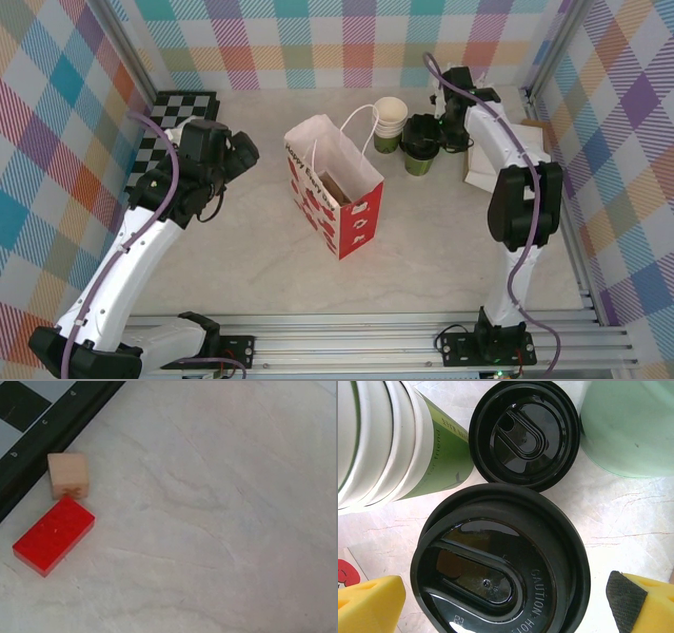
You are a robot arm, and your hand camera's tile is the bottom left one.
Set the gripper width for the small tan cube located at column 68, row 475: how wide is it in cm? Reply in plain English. To fit around the small tan cube located at column 68, row 475, the fingers should spread 3.1 centimetres.
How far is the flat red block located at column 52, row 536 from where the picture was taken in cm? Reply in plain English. The flat red block located at column 52, row 536 lies at roughly 34.5 centimetres from the camera.
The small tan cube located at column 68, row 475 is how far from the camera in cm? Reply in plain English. In this image, the depth of the small tan cube located at column 68, row 475 is roughly 35.4 centimetres.
